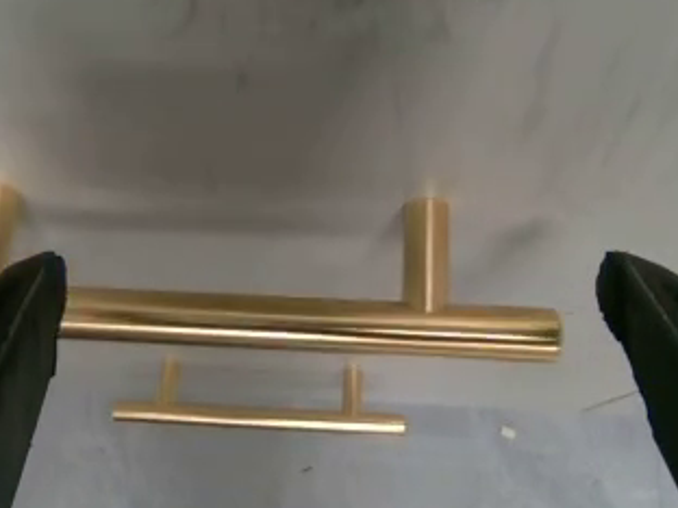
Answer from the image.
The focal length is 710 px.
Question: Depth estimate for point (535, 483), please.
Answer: 55.2 centimeters

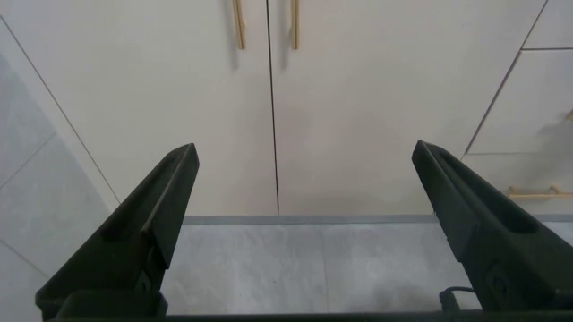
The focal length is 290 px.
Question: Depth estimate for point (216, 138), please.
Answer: 58.7 centimeters

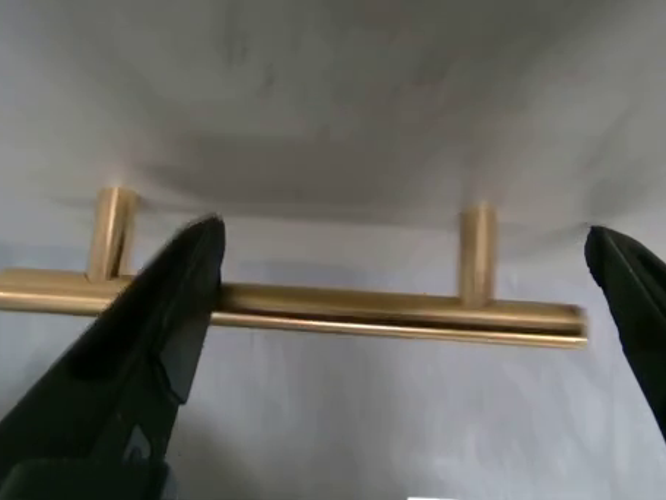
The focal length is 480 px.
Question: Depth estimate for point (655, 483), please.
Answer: 49.1 centimeters

